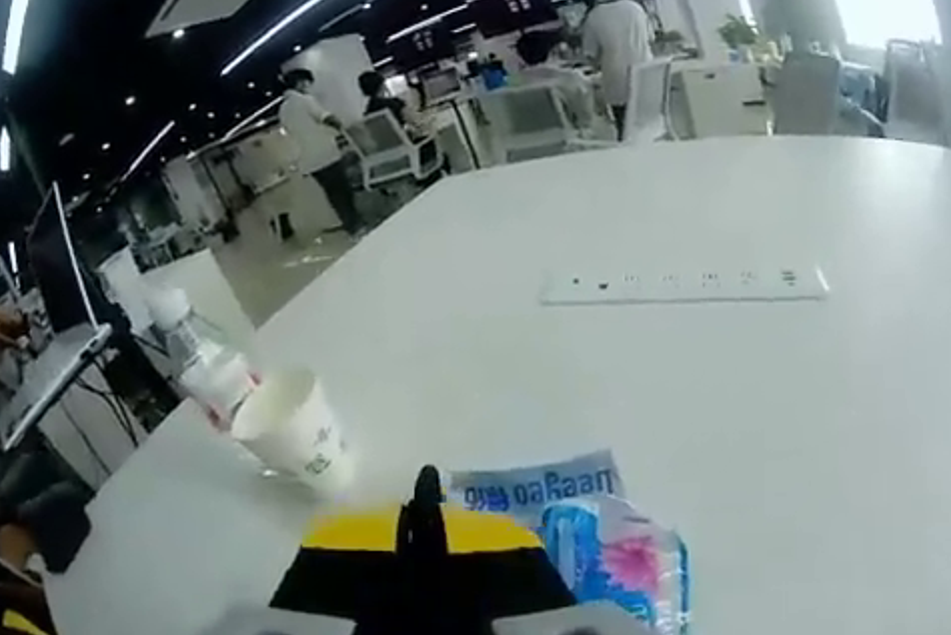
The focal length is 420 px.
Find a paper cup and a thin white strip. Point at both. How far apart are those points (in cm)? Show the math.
Paper cup: pixel (287, 423), depth: about 26.0 cm
Thin white strip: pixel (269, 33), depth: about 373.2 cm
Gap across the image: about 379.0 cm
Depth gap = 373.2 - 26.0 = 347.2 cm
Straight-line distance = sqrt(gap across the image^2 + depth gap^2) = sqrt(379.0^2 + 347.2^2) = 514.0 cm
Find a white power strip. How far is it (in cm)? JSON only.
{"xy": [629, 285], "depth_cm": 38.1}
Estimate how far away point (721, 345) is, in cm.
26.8
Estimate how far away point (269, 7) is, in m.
3.233
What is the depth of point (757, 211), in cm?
39.2
